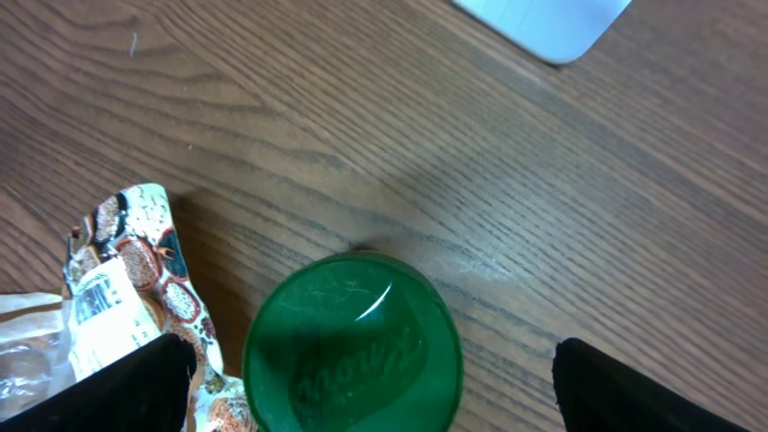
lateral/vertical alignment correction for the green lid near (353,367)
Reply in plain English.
Lining the jaws up with the green lid near (353,367) requires a translation of 0.008 m to the left and 0.016 m down.
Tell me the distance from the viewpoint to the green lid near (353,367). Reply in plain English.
Relative to the camera, the green lid near (353,367) sits at a depth of 0.112 m.
